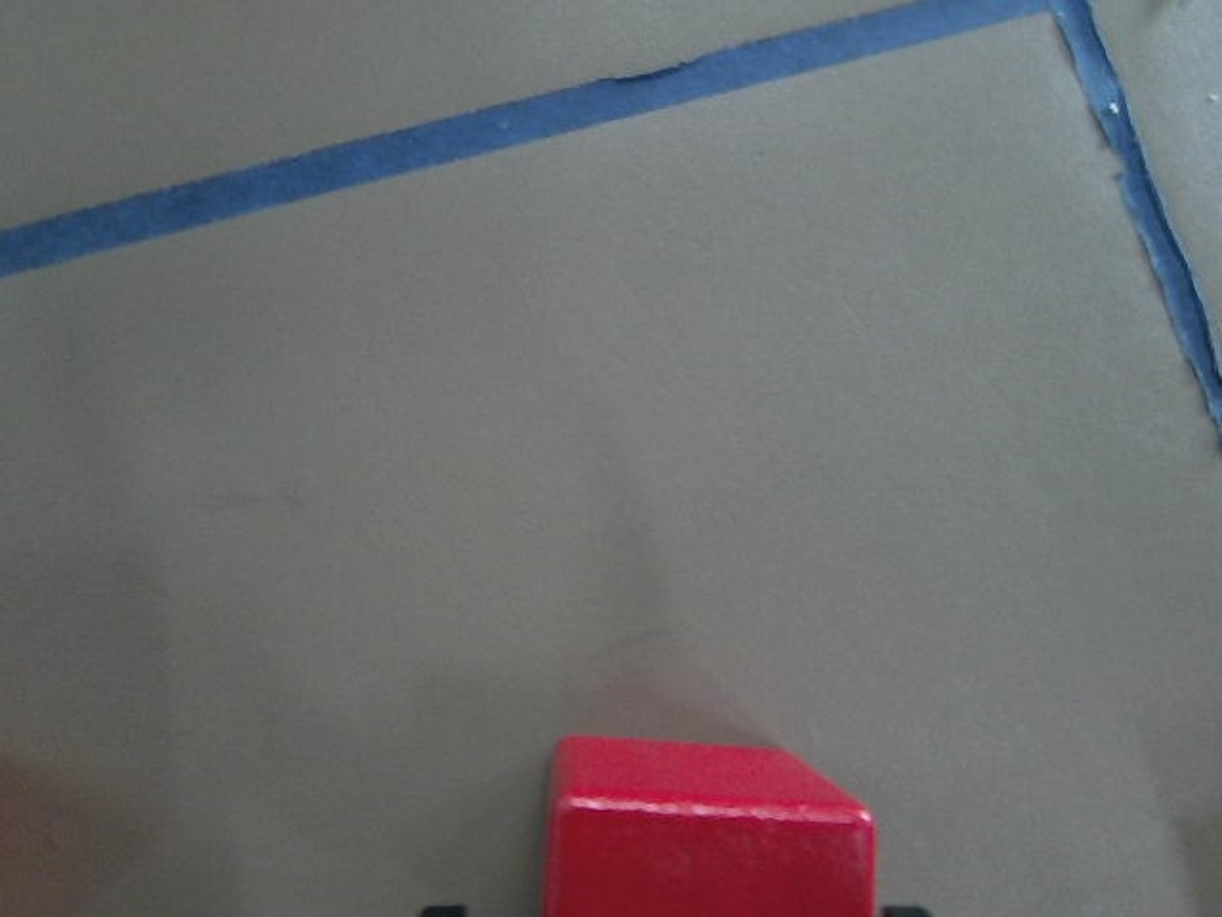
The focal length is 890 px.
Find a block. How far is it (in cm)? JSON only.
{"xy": [663, 830], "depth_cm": 13.5}
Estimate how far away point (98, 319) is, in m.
0.185
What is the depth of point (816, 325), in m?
0.195
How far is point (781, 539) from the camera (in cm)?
18.9
